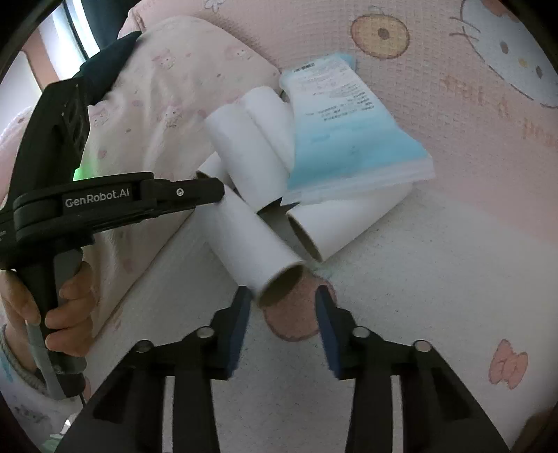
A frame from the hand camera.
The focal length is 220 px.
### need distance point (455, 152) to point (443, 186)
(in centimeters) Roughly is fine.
About 5 cm

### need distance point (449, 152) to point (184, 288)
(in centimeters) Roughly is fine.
About 29 cm

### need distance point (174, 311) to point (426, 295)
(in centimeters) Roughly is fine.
About 19 cm

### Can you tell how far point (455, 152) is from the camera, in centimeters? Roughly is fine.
About 16 cm

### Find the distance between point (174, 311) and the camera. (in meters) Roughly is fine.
About 0.16 m

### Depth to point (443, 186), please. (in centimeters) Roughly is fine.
About 16 cm

